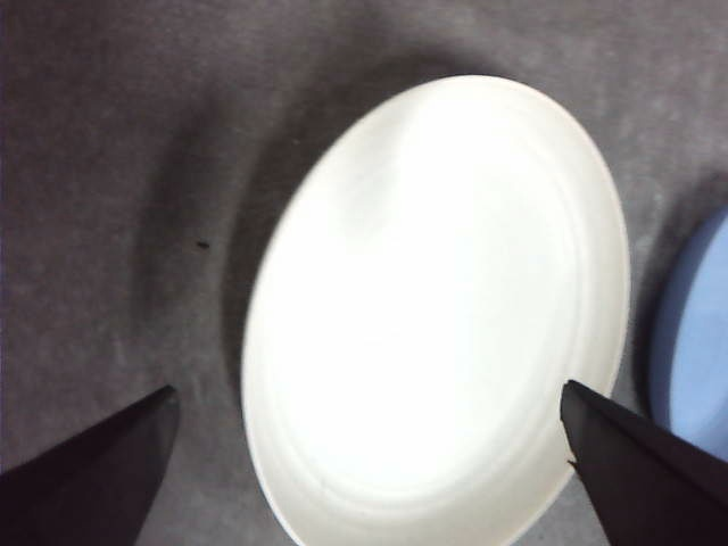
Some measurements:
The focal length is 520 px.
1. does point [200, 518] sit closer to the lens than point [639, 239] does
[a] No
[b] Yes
b
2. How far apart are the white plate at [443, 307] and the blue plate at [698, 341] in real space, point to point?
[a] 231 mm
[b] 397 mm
a
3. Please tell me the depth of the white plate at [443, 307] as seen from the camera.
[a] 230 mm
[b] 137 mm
a
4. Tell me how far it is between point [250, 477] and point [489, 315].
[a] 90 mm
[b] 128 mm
b
